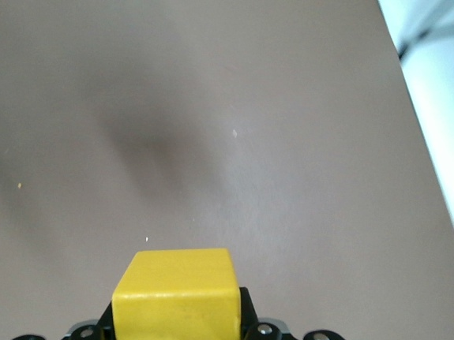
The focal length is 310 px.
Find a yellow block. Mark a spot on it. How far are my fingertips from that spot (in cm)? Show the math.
Where the fingertips would meet: pixel (183, 301), depth ≈ 16.4 cm
Yellow block: pixel (175, 299), depth ≈ 12.8 cm
Ahead = object depth − fingertip depth = 12.8 − 16.4 = -3.6 cm
Right of the fingertips ≈ -0.1 cm
Down from the fingertips ≈ -1.4 cm
Total distance = √(ahead² + right² + down²) = √((-3.6)² + (-0.1)² + (-1.4)²) = 3.9 cm
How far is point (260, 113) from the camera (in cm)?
36.2
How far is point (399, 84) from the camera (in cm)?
36.0
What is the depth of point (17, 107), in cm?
36.0
